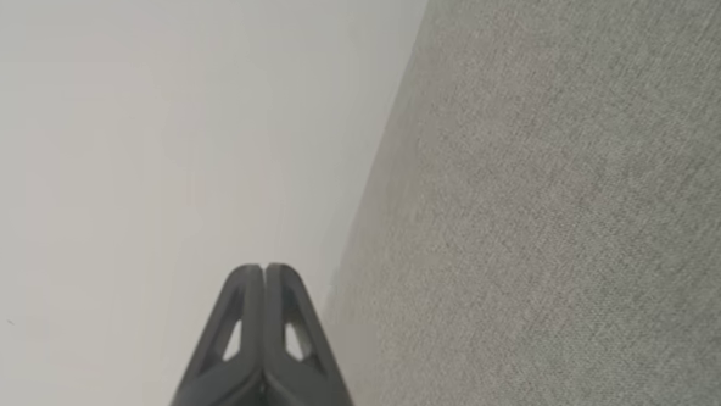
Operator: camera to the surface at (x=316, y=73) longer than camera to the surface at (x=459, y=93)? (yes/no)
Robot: Yes
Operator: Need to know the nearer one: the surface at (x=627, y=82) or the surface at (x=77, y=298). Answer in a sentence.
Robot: The surface at (x=627, y=82) and the surface at (x=77, y=298) differ in depth, and the closer of them is the surface at (x=627, y=82).
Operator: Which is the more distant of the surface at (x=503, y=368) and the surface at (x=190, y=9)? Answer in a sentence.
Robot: Comparing the surface at (x=190, y=9) and the surface at (x=503, y=368), the more distant object is the surface at (x=190, y=9).
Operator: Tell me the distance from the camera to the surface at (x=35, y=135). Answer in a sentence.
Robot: Seen from the camera, the surface at (x=35, y=135) lies at a depth of 0.514m.
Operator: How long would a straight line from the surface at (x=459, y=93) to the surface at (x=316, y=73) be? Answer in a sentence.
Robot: As the crow flies, the surface at (x=459, y=93) to the surface at (x=316, y=73) is 0.284m.
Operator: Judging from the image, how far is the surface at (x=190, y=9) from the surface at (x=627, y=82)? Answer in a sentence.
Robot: The segment joining the surface at (x=190, y=9) and the surface at (x=627, y=82) has a length of 0.407m.
